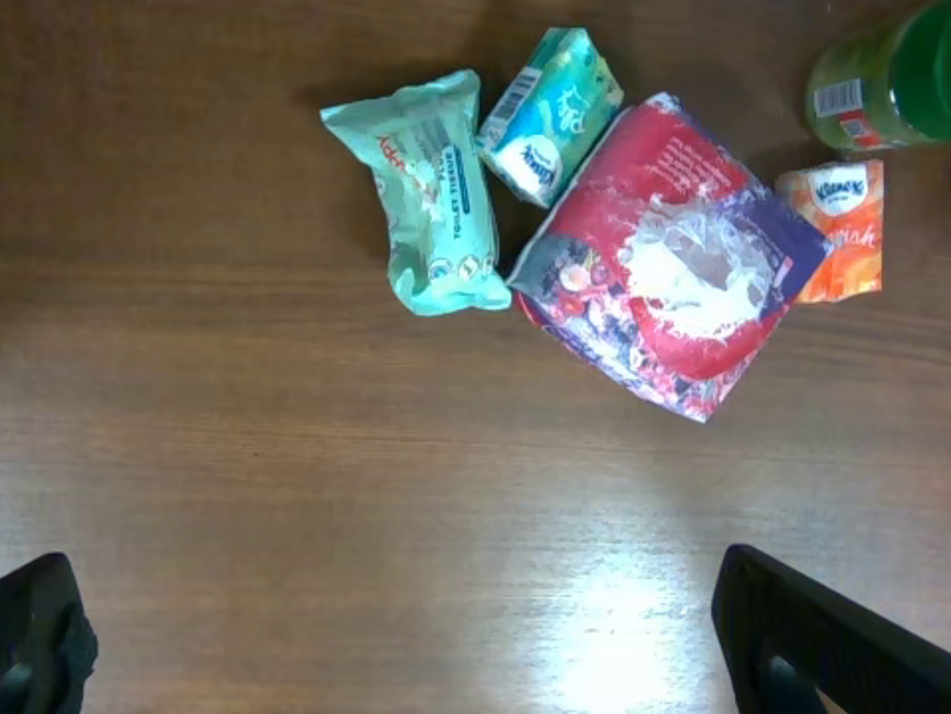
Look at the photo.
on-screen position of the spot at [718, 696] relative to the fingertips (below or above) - below
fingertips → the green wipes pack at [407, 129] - 26.1 cm
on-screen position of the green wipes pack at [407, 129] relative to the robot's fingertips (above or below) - above
